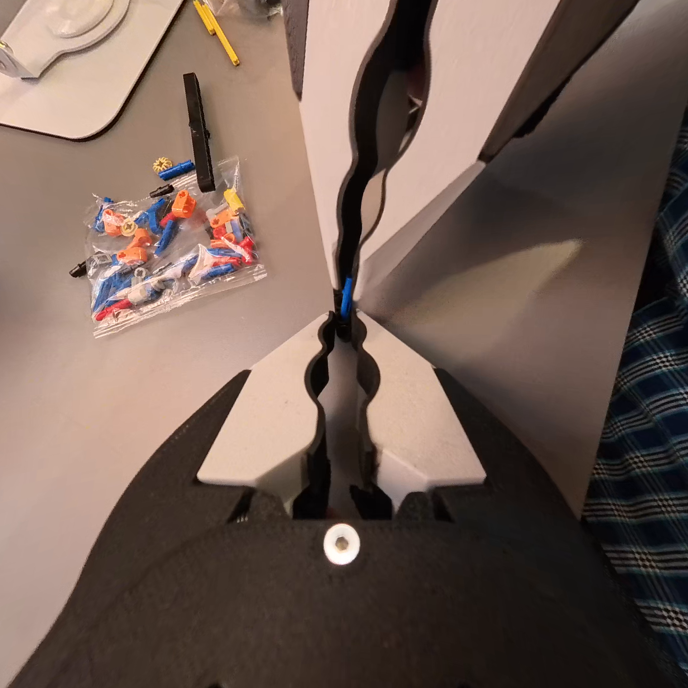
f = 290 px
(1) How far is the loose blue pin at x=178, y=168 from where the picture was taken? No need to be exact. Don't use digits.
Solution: Seven inches
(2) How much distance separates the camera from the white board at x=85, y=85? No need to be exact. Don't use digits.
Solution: Nine inches
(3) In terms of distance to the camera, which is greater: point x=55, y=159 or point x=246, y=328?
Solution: Point x=55, y=159
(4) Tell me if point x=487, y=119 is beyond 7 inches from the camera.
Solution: No
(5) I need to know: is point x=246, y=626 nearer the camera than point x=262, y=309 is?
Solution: Yes
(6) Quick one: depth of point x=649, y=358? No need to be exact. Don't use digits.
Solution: Six inches
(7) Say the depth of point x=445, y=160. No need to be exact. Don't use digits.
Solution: Three inches
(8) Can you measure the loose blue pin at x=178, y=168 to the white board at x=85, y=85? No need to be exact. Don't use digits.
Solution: Five inches
